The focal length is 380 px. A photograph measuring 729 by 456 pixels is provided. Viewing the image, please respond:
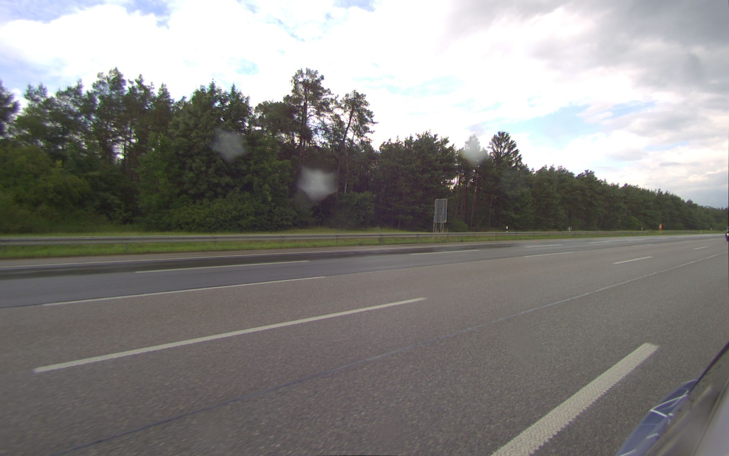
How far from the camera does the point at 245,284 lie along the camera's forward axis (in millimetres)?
8842

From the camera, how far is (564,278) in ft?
34.7

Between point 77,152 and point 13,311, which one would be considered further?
point 77,152

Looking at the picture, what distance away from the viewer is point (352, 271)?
11.5 metres

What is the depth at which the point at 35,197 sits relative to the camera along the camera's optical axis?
2507 cm

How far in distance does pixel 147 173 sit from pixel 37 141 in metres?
10.5

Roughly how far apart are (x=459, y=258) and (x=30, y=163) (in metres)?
29.2

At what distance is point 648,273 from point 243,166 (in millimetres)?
28585

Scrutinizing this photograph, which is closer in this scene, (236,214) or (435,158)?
(236,214)

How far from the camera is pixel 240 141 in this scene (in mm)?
32822

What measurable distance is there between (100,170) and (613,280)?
38.0m

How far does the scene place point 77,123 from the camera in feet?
117

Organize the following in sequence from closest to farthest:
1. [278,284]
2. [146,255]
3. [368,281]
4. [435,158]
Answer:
1. [278,284]
2. [368,281]
3. [146,255]
4. [435,158]

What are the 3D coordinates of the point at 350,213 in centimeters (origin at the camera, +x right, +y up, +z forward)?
(-101, 104, 4019)

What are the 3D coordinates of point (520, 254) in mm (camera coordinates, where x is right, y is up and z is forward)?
(7896, -1471, 18496)

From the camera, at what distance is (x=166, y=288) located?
8199 millimetres

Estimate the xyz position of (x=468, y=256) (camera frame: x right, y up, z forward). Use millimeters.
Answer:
(4914, -1428, 17024)

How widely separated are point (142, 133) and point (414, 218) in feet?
101

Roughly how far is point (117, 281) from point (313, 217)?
99.9ft

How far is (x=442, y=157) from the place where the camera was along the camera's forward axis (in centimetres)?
5101

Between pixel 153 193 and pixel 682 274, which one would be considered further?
pixel 153 193

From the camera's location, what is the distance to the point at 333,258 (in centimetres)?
1555

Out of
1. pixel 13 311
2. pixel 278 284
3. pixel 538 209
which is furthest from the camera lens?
pixel 538 209
